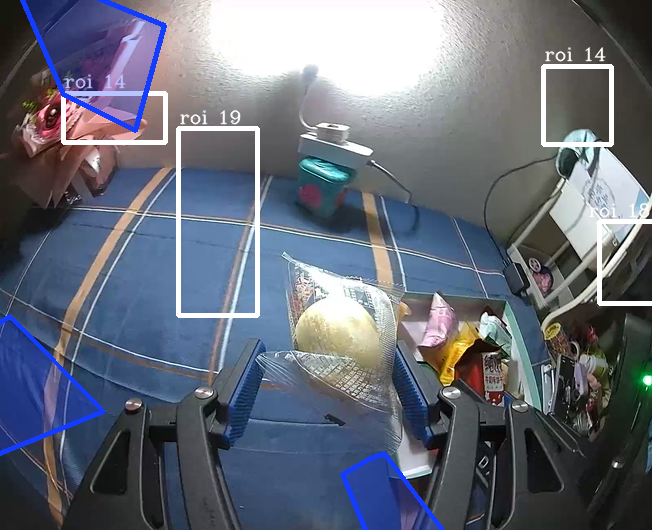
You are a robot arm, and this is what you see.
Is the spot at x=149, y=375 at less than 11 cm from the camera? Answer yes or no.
No

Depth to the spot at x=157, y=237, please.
Depth: 31.0 cm.

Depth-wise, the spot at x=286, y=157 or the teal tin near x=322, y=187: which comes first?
The teal tin near x=322, y=187 is nearer the lens.

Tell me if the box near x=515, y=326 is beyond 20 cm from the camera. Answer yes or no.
Yes

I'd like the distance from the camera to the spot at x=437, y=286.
Looks like 38.7 cm.

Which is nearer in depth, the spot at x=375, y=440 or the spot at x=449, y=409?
Should be the spot at x=449, y=409.

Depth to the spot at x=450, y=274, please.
Looks like 41.7 cm.

